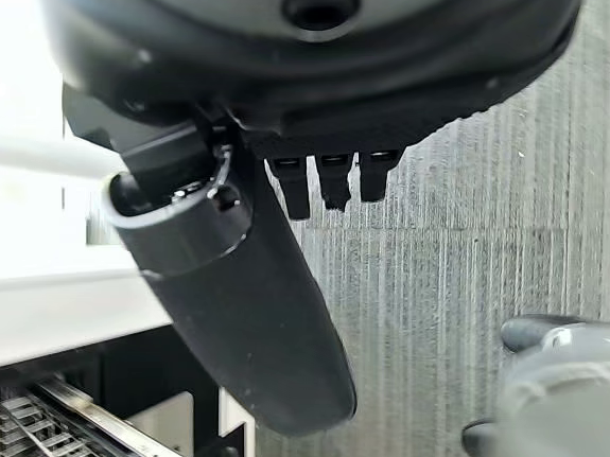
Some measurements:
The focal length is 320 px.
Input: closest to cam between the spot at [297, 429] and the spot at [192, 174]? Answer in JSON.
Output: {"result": "spot at [192, 174]"}
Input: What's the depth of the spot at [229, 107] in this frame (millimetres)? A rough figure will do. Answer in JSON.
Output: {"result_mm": 54}
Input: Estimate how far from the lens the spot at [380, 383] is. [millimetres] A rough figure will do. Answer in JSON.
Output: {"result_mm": 645}
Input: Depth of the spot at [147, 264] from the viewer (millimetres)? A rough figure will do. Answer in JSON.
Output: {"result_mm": 61}
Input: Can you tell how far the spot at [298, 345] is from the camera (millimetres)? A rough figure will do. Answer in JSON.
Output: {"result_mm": 77}
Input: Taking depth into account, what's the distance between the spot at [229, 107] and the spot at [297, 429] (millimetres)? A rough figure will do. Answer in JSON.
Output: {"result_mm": 91}
